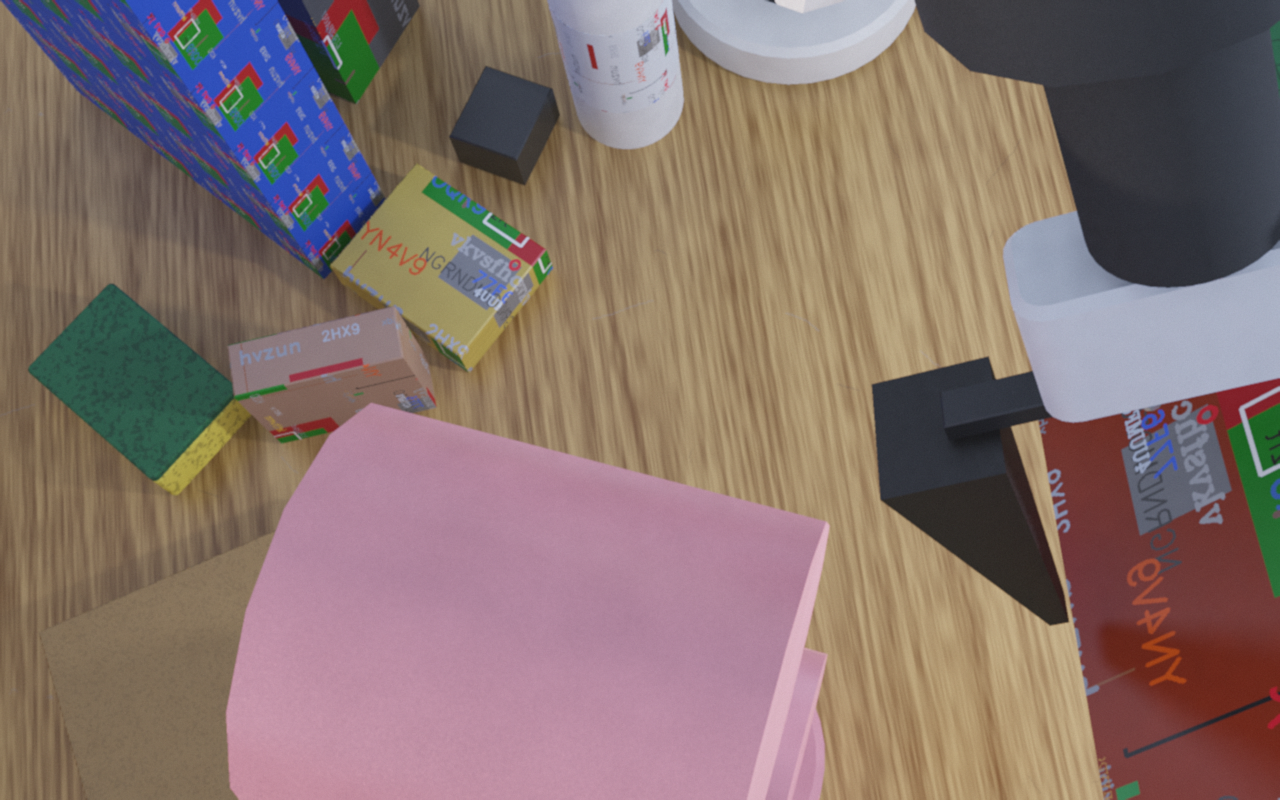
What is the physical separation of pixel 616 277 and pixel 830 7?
18.4 centimetres

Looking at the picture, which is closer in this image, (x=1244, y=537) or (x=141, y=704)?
(x=1244, y=537)

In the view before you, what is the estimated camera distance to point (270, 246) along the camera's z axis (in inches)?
33.90

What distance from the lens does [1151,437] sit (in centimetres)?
48.1

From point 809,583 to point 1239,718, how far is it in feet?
0.526

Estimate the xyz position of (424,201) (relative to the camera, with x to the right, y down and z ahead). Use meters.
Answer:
(-0.114, -0.105, 0.832)

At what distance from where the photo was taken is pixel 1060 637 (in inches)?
29.69

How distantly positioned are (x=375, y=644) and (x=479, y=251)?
0.540 m

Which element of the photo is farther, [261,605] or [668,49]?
[668,49]

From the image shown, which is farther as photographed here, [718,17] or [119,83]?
[718,17]

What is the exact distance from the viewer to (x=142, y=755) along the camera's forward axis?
745 mm

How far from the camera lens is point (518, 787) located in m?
0.292

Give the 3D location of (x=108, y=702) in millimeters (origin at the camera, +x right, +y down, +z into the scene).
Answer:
(-256, 146, 755)

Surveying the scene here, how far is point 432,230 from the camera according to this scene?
2.710 feet

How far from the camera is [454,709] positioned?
293 millimetres

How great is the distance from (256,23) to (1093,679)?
439 mm

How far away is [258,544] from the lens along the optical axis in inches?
30.47

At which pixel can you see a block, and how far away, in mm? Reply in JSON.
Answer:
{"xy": [505, 125], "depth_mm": 837}
